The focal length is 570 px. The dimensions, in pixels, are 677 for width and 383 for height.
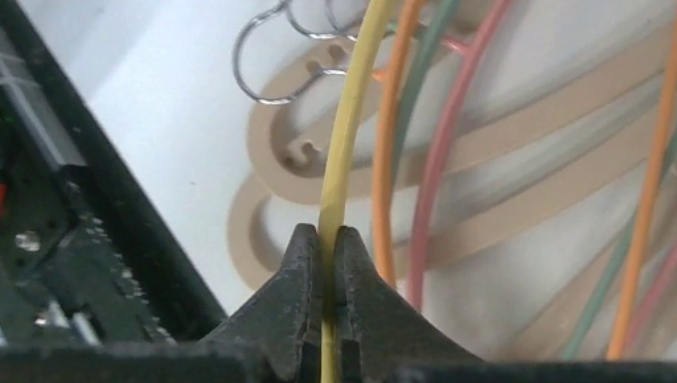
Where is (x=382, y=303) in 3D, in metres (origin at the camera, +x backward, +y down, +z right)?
(-0.093, 0.018, 0.007)

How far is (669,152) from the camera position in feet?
0.787

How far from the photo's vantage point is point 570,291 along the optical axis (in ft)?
0.847

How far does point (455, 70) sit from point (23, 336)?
34.0cm

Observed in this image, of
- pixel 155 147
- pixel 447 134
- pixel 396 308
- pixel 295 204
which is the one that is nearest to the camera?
pixel 396 308

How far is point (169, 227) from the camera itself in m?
0.352

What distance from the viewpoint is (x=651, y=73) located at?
9.72 inches

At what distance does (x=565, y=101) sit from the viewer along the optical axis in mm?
261

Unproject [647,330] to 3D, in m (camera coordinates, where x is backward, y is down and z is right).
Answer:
(-0.244, 0.059, 0.132)

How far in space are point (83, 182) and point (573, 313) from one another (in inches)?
12.34

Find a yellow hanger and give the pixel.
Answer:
[364, 54]

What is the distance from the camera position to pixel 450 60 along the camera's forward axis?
0.285 meters

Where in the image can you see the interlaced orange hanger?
(382, 145)

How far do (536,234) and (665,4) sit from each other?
11.7 cm

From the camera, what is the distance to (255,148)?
0.320m

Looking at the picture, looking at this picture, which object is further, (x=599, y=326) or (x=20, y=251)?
(x=20, y=251)

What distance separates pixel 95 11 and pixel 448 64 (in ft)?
0.827

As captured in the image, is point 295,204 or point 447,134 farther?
point 295,204

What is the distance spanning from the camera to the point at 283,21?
1.070ft
